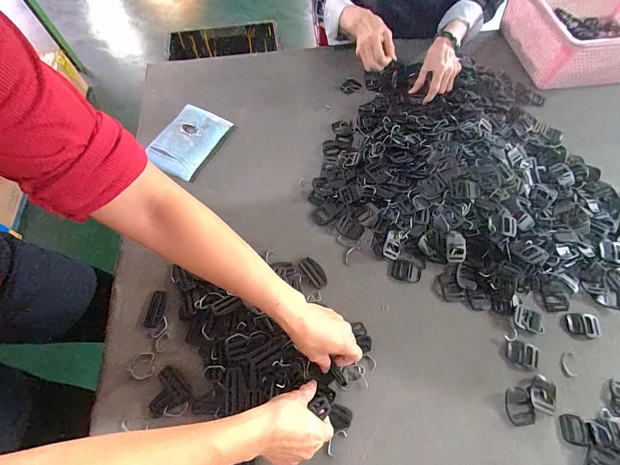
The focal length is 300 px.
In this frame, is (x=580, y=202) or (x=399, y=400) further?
(x=580, y=202)

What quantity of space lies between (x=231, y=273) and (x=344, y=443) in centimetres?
28.5

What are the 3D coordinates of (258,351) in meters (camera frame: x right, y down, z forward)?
(-0.075, 0.174, 0.441)

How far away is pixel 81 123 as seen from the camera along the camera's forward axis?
22.4 cm

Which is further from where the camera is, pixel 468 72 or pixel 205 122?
pixel 468 72

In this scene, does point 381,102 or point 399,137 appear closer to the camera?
point 399,137

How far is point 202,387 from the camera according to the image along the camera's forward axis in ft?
1.406

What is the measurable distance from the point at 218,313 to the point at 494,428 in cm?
42.6

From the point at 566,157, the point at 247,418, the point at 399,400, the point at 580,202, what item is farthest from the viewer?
the point at 566,157

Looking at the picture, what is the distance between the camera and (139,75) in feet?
6.050

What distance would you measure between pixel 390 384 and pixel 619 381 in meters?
0.335

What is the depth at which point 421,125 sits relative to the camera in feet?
2.016

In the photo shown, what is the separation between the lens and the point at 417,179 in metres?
0.550

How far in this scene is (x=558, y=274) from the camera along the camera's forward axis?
19.46 inches

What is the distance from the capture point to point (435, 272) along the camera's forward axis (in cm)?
50.2

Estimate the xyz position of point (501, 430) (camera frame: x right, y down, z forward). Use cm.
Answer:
(26.4, 27.2, 41.0)

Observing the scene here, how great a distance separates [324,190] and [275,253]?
0.506 ft

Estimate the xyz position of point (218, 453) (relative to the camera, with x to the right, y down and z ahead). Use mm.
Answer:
(-87, 212, 288)

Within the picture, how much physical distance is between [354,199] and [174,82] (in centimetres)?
54.2

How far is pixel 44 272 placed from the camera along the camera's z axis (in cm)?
49.4

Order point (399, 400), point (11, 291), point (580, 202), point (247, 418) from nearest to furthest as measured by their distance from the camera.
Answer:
point (247, 418) → point (399, 400) → point (11, 291) → point (580, 202)

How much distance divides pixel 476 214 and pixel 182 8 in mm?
2407

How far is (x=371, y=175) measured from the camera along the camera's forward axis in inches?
22.45
